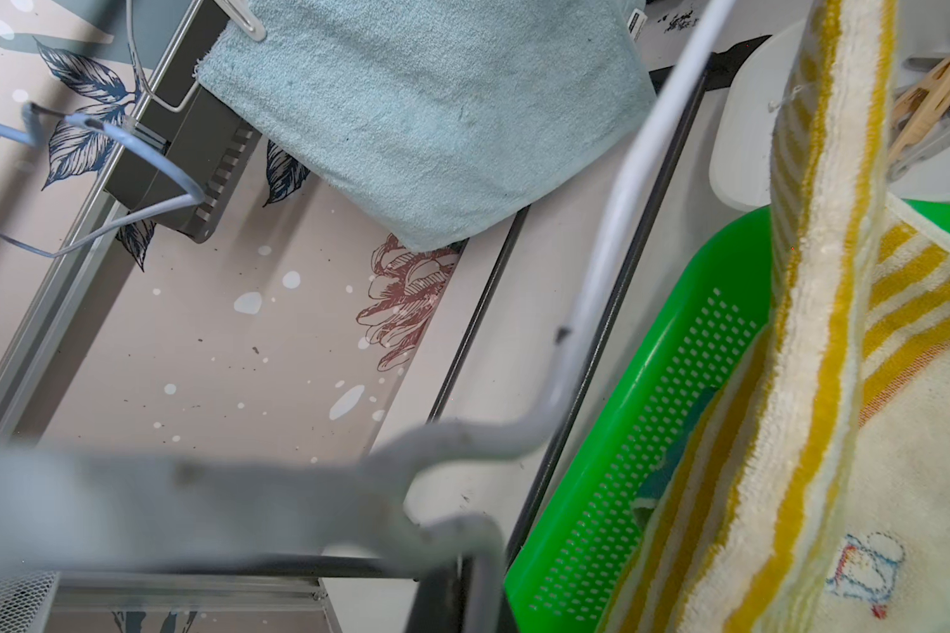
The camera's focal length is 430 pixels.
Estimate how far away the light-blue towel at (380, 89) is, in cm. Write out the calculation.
Physical size ≈ 38.2 cm
Endpoints: (208, 89), (651, 89)
Apparent size = 651 − 208 = 443 px
Distance from the camera = focal length × physical size / apparent size = 430 × 38.2 / 443 = 37.1 cm
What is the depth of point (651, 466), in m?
0.31
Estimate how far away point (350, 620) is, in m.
0.54
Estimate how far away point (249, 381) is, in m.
0.59
